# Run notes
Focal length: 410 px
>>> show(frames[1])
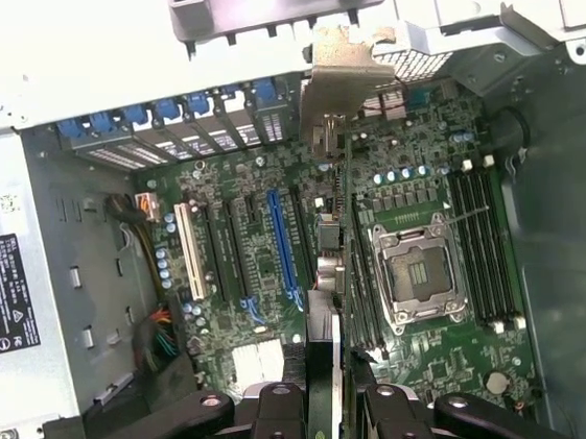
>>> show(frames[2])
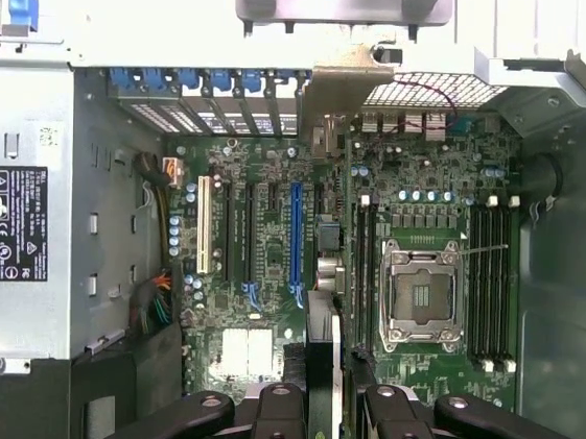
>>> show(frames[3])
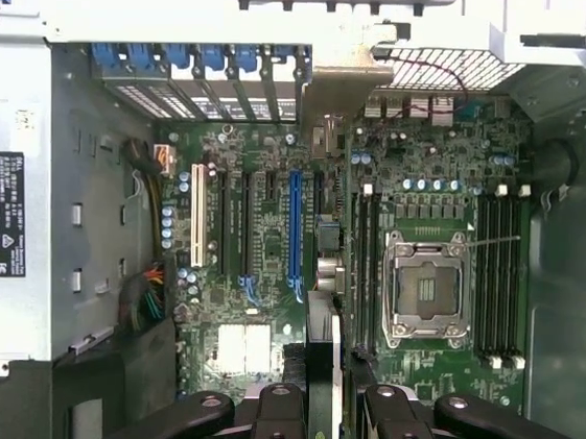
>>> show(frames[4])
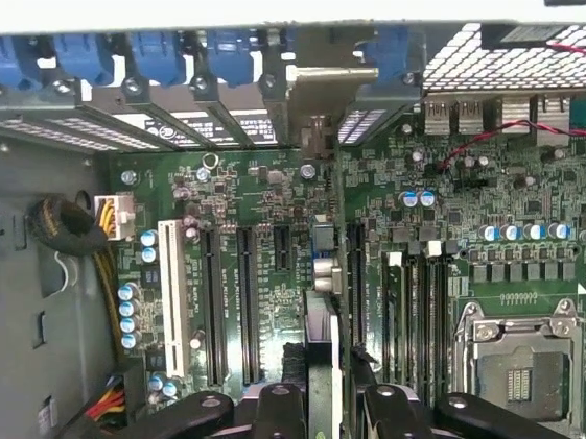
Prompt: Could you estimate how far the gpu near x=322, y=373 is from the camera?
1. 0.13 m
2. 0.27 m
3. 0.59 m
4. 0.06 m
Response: 1

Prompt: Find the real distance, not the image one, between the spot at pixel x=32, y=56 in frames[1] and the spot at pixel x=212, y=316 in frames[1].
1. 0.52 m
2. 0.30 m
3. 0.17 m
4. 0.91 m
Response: 2

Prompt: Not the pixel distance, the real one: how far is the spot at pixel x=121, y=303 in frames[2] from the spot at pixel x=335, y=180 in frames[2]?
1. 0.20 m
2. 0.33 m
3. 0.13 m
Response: 1

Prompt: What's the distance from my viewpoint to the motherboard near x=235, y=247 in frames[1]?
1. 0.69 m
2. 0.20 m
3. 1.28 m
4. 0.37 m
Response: 4

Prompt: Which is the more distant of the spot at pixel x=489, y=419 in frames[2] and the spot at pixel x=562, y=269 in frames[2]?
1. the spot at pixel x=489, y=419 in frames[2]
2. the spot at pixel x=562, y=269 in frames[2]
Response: 2

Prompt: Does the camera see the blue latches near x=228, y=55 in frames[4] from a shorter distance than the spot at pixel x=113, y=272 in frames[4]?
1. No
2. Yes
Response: 2

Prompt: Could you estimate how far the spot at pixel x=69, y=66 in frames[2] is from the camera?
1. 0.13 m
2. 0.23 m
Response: 2

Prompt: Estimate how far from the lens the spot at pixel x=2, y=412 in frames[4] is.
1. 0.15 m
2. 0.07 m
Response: 1

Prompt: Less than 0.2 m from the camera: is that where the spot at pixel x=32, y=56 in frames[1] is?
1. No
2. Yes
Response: 1

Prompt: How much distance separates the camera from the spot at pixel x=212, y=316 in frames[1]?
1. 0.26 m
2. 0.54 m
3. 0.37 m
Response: 3

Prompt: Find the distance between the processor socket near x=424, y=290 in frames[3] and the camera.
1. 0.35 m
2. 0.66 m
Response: 1

